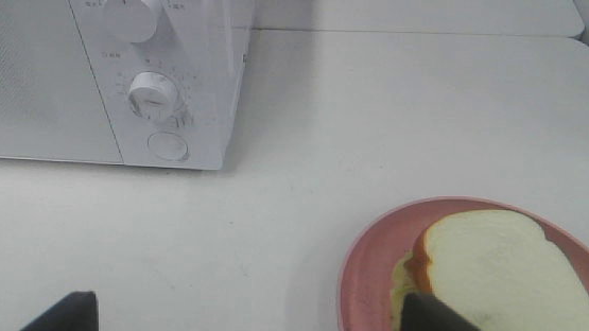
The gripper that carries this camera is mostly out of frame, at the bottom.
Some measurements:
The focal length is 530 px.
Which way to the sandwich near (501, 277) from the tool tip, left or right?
right
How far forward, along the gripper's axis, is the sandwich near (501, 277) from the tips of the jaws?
215 millimeters
